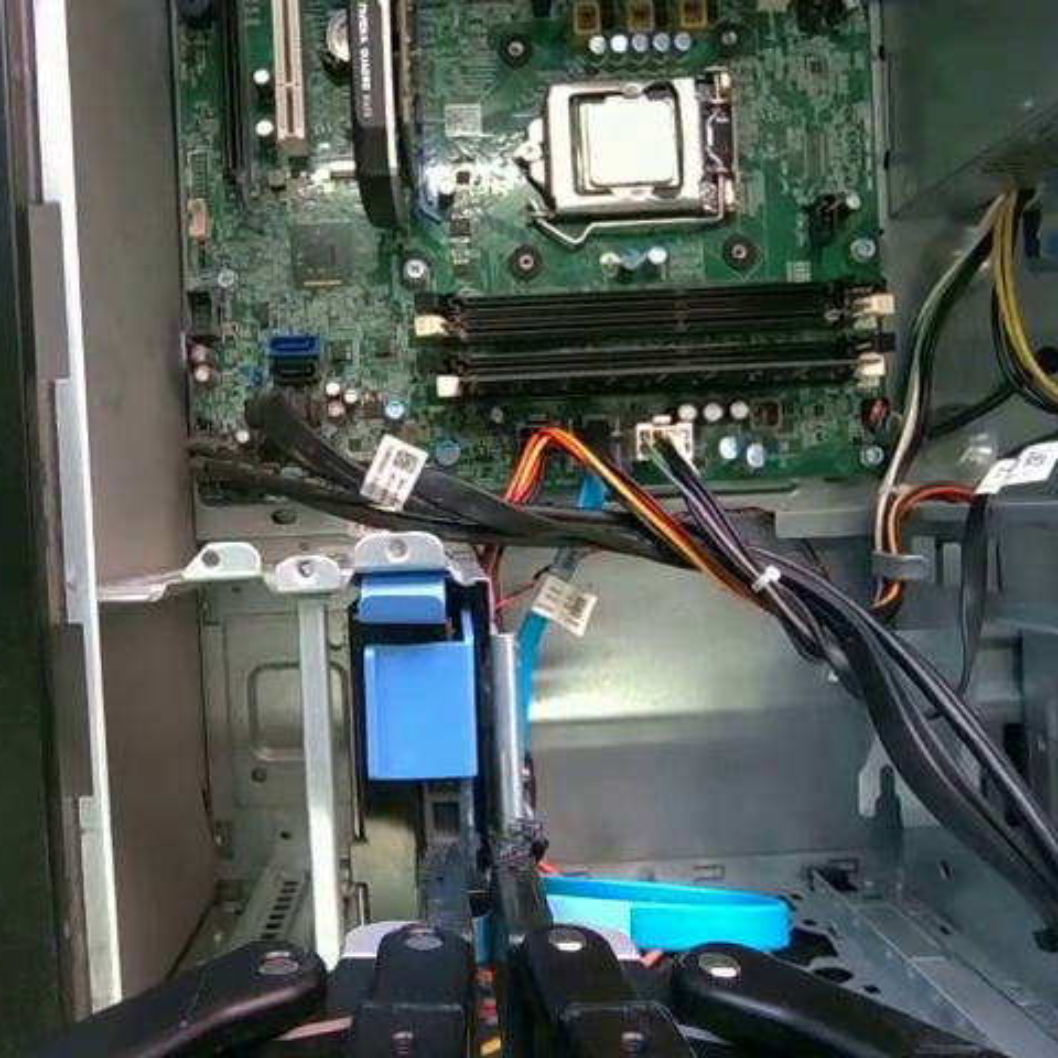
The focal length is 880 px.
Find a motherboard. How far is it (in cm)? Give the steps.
Location: (481, 221)
Edge pixels: (184, 244), (878, 244)
Size in pixels = 878 - 184 = 694 px
True size ~ 24.4 cm
Depth = focal length * true size / size in pixels = 880 * 24.4 / 694 = 30.9 cm
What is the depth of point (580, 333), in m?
0.299
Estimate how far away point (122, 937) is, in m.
0.163
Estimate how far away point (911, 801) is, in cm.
26.4
